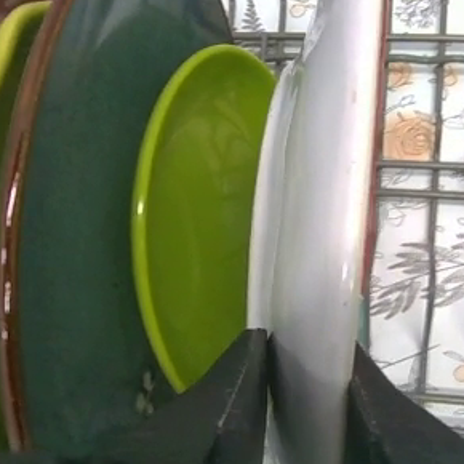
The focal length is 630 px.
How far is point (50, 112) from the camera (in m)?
0.14
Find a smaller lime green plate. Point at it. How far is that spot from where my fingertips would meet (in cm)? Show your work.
Where the fingertips would meet: at (300, 349), depth ≈ 14.9 cm
Smaller lime green plate: at (207, 127), depth ≈ 23.5 cm
Ahead = object depth - fingertip depth = 23.5 - 14.9 = 8.6 cm
Right of the fingertips ≈ -3.6 cm
Down from the fingertips ≈ -7.3 cm
Total distance = √(ahead² + right² + down²) = √(8.6² + (-3.6)² + (-7.3)²) = 11.8 cm
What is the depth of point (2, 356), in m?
0.13
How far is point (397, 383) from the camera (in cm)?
31.5
